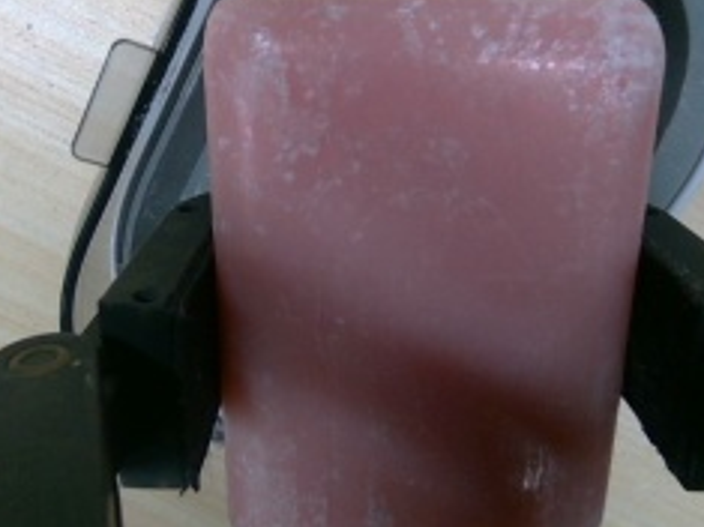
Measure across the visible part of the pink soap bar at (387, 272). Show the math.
Real span ~ 4.9 cm
Endpoints: (220, 272), (633, 272)
Span in pixels = 633 - 220 = 413 px
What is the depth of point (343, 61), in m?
0.068
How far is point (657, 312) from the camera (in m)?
0.080
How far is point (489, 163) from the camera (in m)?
0.070
